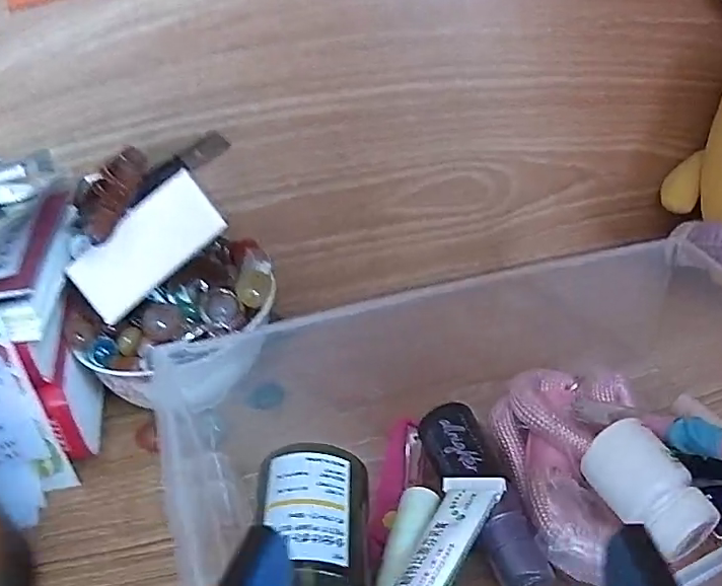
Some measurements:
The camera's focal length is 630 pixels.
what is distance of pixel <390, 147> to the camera approximately 358 mm
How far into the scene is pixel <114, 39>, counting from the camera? approximately 288 mm
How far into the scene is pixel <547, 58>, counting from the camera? approximately 351 mm
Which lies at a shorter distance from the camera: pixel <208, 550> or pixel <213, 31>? pixel <208, 550>
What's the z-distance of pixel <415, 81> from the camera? approximately 342 mm
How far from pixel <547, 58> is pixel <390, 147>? approximately 111 mm
